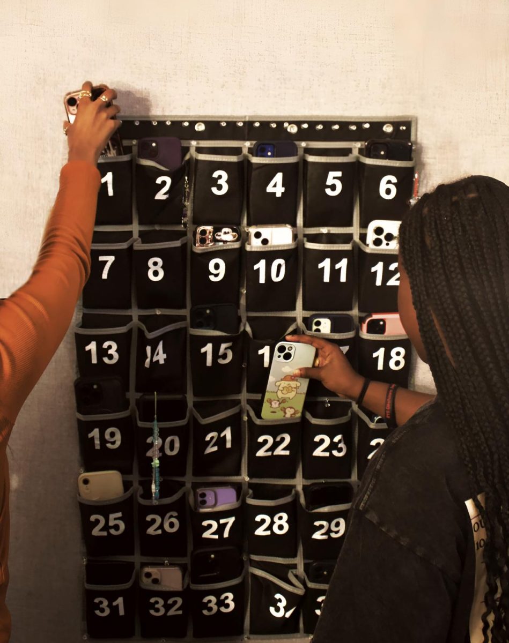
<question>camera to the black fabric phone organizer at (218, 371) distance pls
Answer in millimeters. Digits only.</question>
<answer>1346</answer>
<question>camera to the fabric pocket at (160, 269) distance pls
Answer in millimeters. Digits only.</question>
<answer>1327</answer>
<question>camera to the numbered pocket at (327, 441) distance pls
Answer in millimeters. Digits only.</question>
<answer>1370</answer>
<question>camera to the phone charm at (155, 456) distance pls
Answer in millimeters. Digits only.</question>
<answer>1350</answer>
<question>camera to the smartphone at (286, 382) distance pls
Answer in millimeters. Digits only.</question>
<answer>1340</answer>
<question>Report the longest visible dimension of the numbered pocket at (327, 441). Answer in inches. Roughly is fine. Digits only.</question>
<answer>5</answer>
